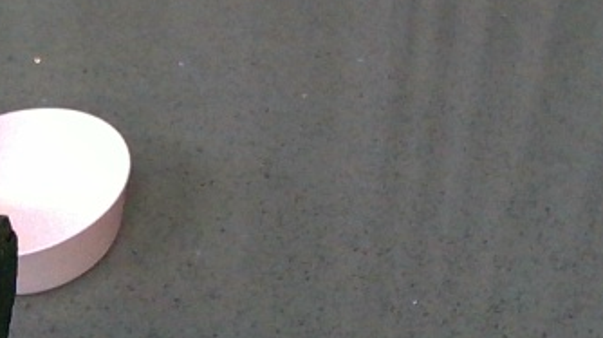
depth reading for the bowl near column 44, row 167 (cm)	45.2
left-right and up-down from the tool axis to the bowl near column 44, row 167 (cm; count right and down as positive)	[-14.2, 20.7]
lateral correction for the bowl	left
